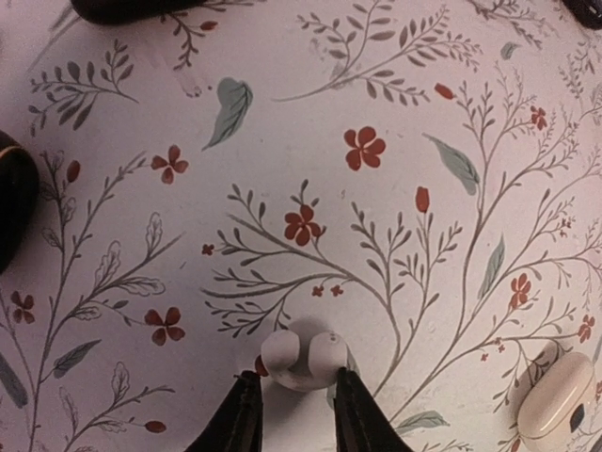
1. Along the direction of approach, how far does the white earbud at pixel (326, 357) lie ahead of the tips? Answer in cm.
The white earbud at pixel (326, 357): 1.0 centimetres.
